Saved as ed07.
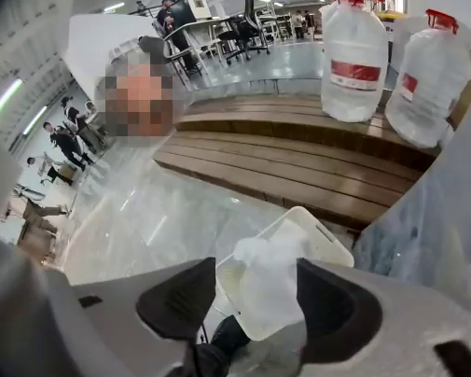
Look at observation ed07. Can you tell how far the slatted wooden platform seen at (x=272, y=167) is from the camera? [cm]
Roughly 62.2 cm.
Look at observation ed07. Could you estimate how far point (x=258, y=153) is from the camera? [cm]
Roughly 69.8 cm.
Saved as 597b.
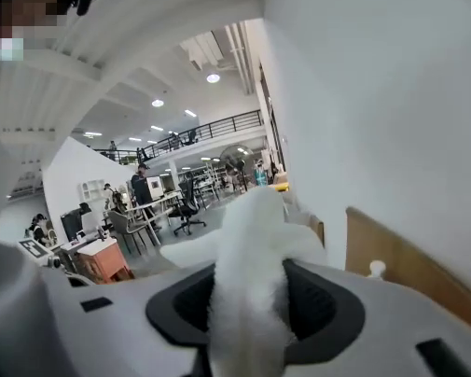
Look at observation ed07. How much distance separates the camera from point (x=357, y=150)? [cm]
Roughly 49.2 cm.
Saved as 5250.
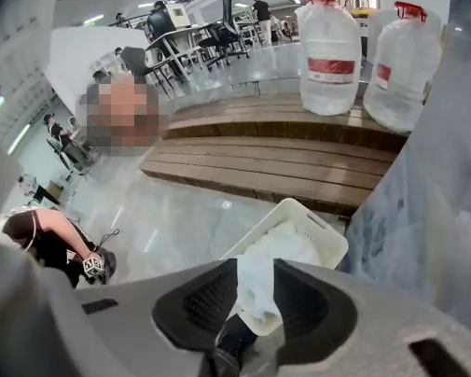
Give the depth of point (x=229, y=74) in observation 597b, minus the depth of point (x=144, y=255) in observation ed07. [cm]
448.5 cm.
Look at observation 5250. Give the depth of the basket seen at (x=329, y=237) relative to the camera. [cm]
Roughly 37.7 cm.
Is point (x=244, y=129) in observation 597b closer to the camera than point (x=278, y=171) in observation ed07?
No.
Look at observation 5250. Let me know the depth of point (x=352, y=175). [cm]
Roughly 45.0 cm.
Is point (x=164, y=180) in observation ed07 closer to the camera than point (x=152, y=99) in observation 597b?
Yes.
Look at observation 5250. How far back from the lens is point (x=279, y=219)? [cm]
Roughly 49.7 cm.
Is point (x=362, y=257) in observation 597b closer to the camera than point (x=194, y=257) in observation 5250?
Yes.
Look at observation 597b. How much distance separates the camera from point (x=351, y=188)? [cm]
Roughly 45.0 cm.
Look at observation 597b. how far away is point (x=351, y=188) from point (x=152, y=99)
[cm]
Roughly 791.1 cm.
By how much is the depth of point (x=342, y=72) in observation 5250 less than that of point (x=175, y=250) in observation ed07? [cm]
31.9 cm.
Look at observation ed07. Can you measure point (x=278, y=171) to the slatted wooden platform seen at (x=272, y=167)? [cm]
Roughly 3.9 cm.
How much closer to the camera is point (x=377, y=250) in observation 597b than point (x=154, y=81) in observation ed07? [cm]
97.0 cm.
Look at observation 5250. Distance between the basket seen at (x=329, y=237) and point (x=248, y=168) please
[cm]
Roughly 44.9 cm.
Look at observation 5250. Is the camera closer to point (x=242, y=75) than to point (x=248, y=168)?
No.
